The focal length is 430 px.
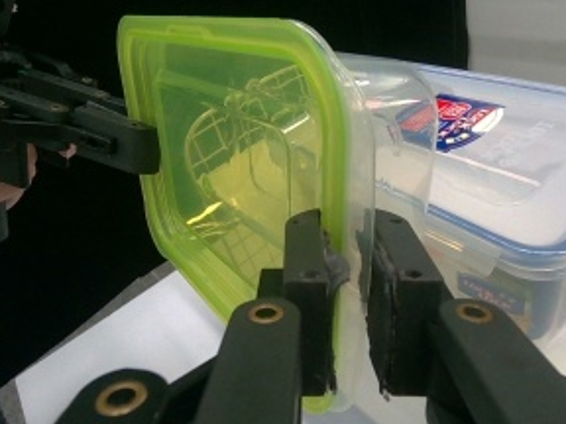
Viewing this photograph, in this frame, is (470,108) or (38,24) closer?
(470,108)

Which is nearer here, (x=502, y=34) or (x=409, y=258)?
(x=409, y=258)

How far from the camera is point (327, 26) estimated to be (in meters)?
1.347

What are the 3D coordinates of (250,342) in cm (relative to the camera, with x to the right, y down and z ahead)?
(-0.5, 1.9, 6.1)

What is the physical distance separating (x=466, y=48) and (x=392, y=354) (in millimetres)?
1969

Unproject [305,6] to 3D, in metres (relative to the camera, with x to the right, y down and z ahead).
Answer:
(0.069, -0.607, 1.271)

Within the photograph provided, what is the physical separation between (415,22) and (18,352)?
5.068ft

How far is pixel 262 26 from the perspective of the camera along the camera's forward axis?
0.104 metres

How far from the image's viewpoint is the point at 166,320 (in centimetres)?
55.3

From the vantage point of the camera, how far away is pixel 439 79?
0.266 metres

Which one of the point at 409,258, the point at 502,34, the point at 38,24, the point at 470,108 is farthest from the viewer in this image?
the point at 502,34

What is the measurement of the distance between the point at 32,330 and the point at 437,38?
1.504 metres

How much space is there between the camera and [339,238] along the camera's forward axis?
96mm

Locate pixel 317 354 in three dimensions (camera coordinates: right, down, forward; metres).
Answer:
(0.006, 0.026, 0.076)

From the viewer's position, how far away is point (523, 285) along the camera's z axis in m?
0.161

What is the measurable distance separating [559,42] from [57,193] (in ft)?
5.591

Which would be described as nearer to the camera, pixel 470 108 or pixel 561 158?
pixel 561 158

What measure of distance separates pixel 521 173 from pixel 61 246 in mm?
1170

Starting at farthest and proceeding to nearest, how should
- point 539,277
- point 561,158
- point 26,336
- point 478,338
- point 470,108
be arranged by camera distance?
point 26,336 > point 470,108 > point 561,158 > point 539,277 > point 478,338

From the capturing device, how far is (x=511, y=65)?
1.671 m

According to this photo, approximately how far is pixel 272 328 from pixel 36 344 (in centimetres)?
139.3

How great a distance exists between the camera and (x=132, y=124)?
0.654 ft

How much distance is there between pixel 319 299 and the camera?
7.5 centimetres
